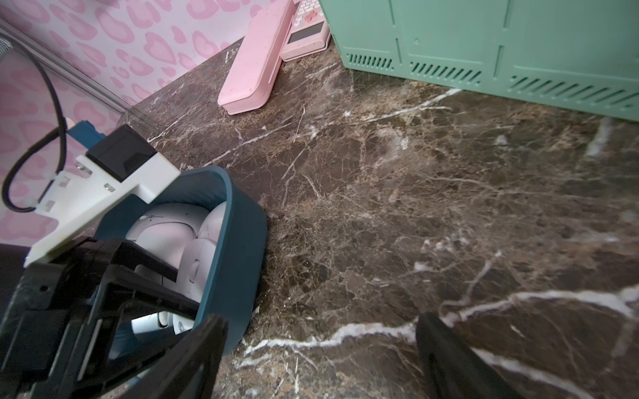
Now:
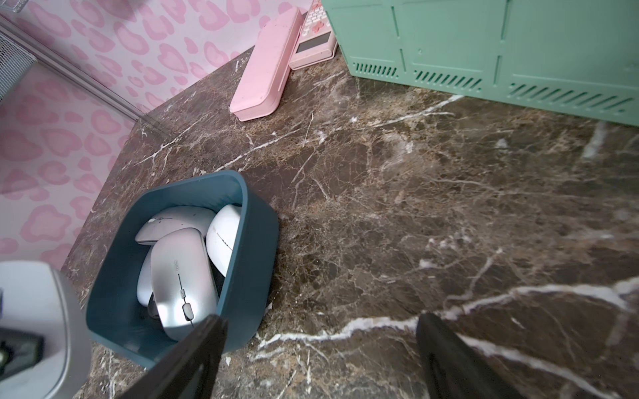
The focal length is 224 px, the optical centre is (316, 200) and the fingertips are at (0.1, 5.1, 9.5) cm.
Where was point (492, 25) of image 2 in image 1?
[494, 12]
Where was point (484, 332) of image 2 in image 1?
[482, 341]
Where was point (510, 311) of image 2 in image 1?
[509, 319]
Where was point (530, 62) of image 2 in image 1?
[533, 52]
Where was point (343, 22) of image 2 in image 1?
[337, 10]
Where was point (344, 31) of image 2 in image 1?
[338, 19]
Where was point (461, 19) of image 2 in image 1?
[461, 5]
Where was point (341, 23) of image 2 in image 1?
[334, 11]
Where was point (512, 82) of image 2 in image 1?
[513, 75]
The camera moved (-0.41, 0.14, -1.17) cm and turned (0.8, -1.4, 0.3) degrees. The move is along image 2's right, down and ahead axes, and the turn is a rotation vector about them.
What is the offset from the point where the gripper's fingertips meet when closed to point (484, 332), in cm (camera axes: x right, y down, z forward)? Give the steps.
Match in image 1: (482, 341)
Lens distortion: small
Without the rotation = (482, 341) rotated by (-0.8, 1.4, -0.3) degrees = (493, 347)
Disparity in y = 347 - 332 = 15 px
Pixels from centre = 347 - 200 = 147 px
Depth = (focal length · move down - pixels from centre · move ahead) / disparity = (224 · 0.14 - 147 · (-1.17)) / 15 = (31.36 - (-171.99)) / 15 = 203.35 / 15 = 13.6 cm
Right of the camera ≈ 10.2 cm
Down from the camera ≈ 7.6 cm
From the fingertips = (right, down, depth) - fingertips = (10.2, 7.6, 13.6) - (0.1, 5.1, 9.5) = (10.1, 2.5, 4.1) cm
Would the fingertips close on that exact spot? no
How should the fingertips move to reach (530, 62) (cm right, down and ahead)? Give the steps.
Match in image 1: (533, 52)
Lens distortion: small
Without the rotation = (533, 52) rotated by (-0.8, 1.4, -0.3) degrees = (541, 52)
Disparity in x = 541 - 530 = 11 px
Pixels from centre = 541 - 316 = 225 px
Depth = (focal length · move right - pixels from centre · move ahead) / disparity = (224 · (-0.41) - 225 · (-1.17)) / 11 = (-91.84 - (-263.25)) / 11 = 171.41 / 11 = 15.6 cm
Right of the camera ≈ 15.0 cm
Down from the camera ≈ -9.1 cm
From the fingertips = (right, down, depth) - fingertips = (15.0, -9.1, 15.6) - (0.1, 5.1, 9.5) = (14.9, -14.2, 6.1) cm
Would the fingertips close on that exact spot? no
